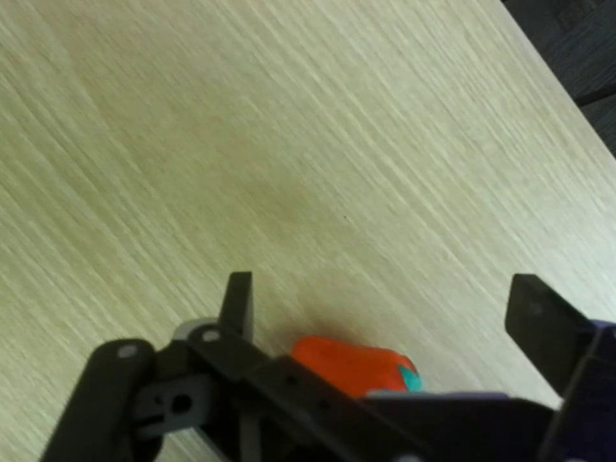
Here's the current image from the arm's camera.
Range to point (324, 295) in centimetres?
21 cm

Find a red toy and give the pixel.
(348, 365)

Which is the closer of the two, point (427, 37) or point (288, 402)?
Point (288, 402)

